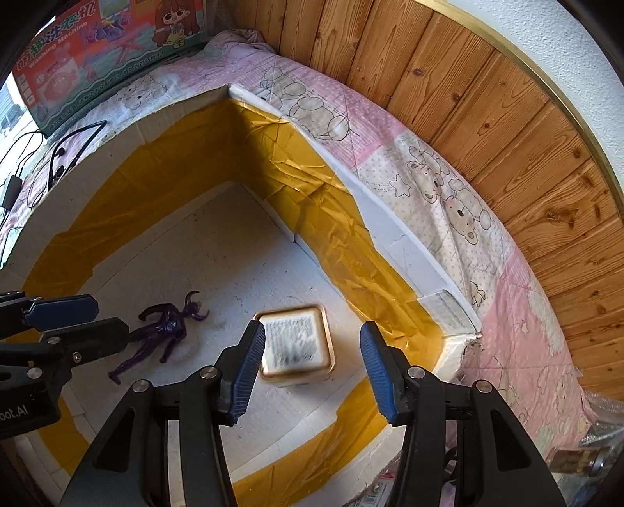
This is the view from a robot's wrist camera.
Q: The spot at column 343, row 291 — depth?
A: 20.2 centimetres
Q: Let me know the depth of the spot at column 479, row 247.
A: 26.8 centimetres
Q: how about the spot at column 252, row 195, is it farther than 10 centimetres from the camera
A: yes
